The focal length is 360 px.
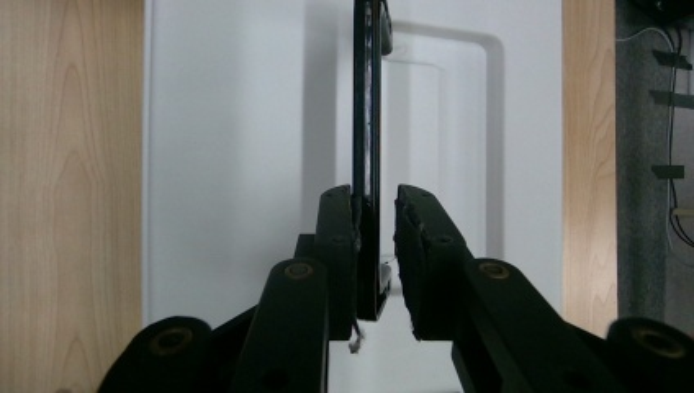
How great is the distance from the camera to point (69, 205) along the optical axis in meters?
0.240

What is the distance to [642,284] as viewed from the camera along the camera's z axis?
1.175 meters

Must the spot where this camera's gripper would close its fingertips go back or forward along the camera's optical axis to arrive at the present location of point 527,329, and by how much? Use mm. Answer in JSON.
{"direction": "back", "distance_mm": 57}

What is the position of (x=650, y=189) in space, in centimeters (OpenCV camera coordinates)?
(102.0, -2.3, 118.2)

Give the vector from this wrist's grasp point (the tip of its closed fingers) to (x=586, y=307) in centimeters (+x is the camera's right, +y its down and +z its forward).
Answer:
(22.5, 10.1, 23.0)

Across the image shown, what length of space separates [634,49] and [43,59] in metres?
1.523

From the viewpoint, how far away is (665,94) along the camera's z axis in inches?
47.06

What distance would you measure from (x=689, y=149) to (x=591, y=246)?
1312 millimetres

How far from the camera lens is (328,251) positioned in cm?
7.5

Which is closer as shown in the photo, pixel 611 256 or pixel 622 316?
pixel 611 256

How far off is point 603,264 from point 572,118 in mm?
146

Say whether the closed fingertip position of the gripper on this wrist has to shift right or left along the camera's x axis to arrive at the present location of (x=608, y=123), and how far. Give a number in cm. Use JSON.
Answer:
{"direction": "right", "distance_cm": 25.0}

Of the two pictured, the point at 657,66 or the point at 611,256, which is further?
the point at 657,66

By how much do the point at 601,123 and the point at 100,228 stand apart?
1.456ft

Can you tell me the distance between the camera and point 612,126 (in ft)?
1.149

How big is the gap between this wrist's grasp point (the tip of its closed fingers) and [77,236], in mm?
233

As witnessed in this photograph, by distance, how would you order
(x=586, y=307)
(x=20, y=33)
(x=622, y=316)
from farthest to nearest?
(x=622, y=316) → (x=586, y=307) → (x=20, y=33)

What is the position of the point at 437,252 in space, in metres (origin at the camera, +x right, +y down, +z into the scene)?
(0.019, 0.012, 0.075)

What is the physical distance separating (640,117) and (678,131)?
17.2 cm

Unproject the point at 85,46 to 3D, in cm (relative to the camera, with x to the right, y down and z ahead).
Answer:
(-17.9, -10.3, 24.3)

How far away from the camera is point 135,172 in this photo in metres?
0.250

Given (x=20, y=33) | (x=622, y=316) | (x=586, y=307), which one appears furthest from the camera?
(x=622, y=316)

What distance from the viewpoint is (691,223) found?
121.8cm

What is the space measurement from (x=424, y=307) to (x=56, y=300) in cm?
27.1

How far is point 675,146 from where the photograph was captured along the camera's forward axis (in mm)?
1208

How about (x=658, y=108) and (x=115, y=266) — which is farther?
(x=658, y=108)

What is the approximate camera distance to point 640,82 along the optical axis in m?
1.169
